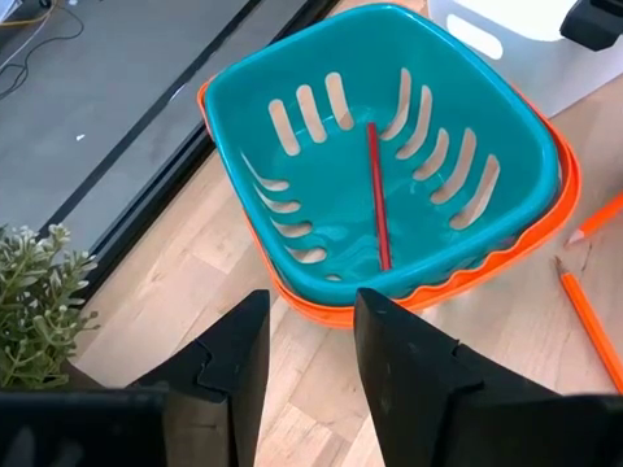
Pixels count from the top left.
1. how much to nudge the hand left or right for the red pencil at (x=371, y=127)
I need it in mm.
It's 73mm to the right.
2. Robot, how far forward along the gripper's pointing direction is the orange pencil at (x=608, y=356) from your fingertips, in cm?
It's 10.3cm.
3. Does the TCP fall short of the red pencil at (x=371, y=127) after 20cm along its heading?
yes
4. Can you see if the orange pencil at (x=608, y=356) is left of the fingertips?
no
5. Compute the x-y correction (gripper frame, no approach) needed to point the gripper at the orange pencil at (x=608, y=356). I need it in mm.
You'd move 178mm to the right and 88mm down.
